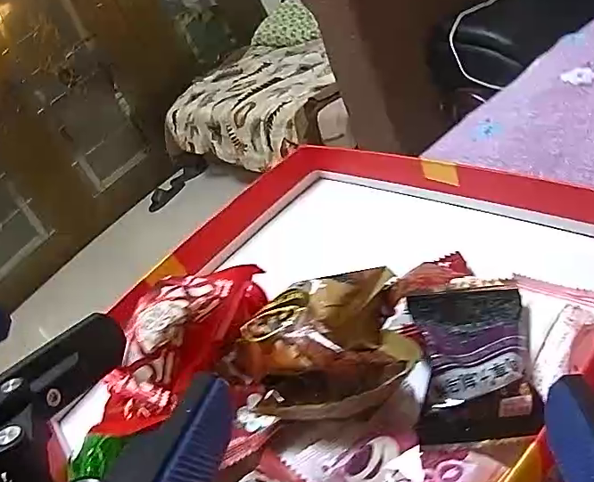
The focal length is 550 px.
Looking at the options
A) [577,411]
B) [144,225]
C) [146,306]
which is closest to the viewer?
[577,411]

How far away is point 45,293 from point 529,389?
2.91 metres

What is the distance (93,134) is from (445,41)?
7.158 ft

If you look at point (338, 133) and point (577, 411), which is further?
point (338, 133)

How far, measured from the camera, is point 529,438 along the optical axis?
160 mm

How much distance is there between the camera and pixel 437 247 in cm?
28.2

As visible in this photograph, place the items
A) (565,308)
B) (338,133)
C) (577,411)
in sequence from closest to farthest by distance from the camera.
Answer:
(577,411)
(565,308)
(338,133)

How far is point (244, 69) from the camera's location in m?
2.50

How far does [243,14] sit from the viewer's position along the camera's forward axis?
316.9cm

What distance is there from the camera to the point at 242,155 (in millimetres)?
2197

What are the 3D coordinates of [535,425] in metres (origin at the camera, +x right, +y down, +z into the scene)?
(0.076, 0.061, 0.161)

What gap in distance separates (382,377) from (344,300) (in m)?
0.05

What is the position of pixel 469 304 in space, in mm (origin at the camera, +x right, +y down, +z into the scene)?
(63, 24, 195)

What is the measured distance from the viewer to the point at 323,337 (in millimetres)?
193

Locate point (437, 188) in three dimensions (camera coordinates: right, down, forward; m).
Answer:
(0.080, -0.030, 0.306)

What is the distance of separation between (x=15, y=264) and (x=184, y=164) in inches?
43.24

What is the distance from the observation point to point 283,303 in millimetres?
217

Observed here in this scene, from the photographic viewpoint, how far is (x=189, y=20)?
3.01 m

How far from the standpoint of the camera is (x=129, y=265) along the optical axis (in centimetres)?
242.9

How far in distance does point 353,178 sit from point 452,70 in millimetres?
1090

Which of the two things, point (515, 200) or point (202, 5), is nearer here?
point (515, 200)

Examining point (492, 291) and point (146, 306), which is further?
point (146, 306)

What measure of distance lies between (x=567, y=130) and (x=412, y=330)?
210 millimetres
